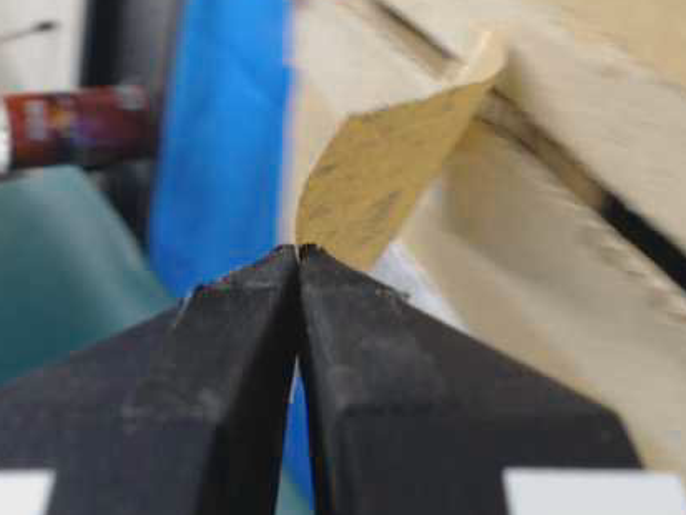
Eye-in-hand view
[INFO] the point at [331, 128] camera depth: 7.3 inches
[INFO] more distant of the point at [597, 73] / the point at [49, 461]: the point at [597, 73]
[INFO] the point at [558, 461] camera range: 2.8 inches
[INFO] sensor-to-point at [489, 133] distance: 6.3 inches
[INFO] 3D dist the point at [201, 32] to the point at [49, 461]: 14.4 inches
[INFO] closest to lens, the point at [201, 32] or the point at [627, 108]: the point at [627, 108]
